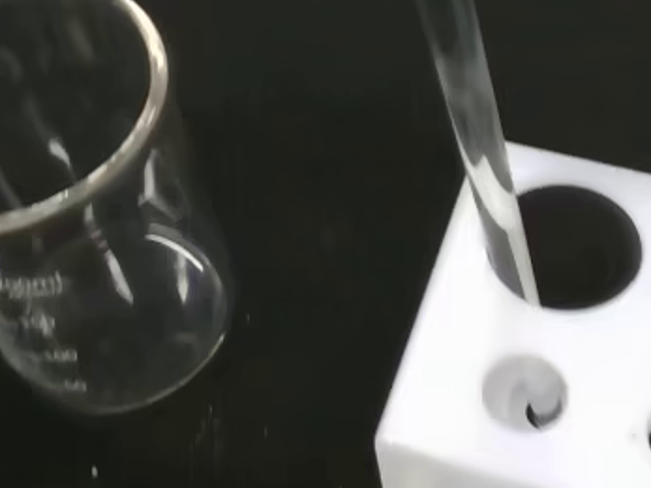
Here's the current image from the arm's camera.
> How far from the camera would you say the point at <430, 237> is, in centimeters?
32.6 cm
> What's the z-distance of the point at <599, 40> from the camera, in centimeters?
35.6 cm
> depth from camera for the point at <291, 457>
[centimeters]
29.7 cm
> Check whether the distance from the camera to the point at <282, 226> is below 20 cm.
no
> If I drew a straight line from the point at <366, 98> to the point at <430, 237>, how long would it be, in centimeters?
5.5 cm
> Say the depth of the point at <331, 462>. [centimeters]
29.5 cm
